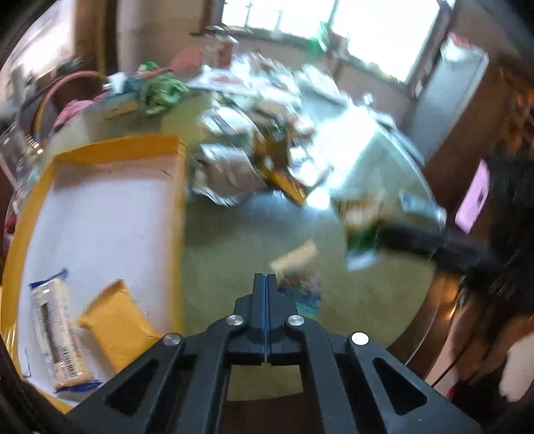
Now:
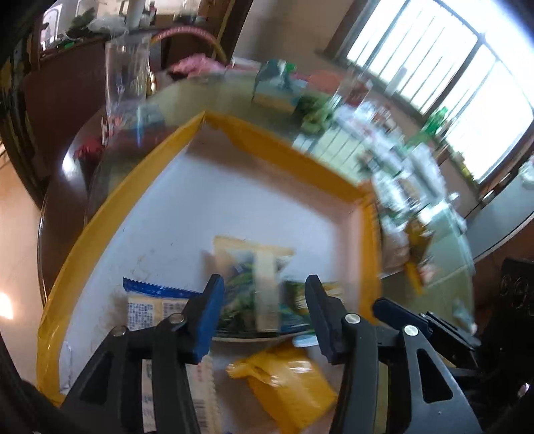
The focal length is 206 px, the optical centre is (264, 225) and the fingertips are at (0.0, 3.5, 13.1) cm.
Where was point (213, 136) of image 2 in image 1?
[66, 169]
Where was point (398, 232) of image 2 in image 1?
[235, 152]
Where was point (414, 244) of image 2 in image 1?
[266, 154]
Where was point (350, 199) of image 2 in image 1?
[172, 151]
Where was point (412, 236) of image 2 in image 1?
[260, 147]
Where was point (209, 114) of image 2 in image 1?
[56, 156]
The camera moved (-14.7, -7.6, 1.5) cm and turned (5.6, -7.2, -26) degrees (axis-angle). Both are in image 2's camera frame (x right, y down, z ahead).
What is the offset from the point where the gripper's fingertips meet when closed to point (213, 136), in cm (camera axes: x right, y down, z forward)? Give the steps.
Same point in image 1: (66, 169)
Lens distortion: too large to triangulate
Estimated depth ~ 21.1 cm
Right of the camera ~ -5.7 cm
Down from the camera ~ -10.0 cm
Offset = (right, down, depth) - fingertips = (-5.7, -10.0, 21.1) - (0.0, 3.5, 13.1) = (-5.7, -13.5, 8.0) cm
Between the fingers? no
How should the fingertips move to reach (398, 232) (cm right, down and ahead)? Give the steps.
Same point in image 1: (235, 152)
Lens distortion: too large to triangulate
Estimated depth ~ 22.5 cm
Right of the camera ~ 17.3 cm
Down from the camera ~ 0.9 cm
Offset = (right, down, depth) - fingertips = (17.3, 0.9, 22.5) - (0.0, 3.5, 13.1) = (17.3, -2.6, 9.4) cm
Between the fingers? no
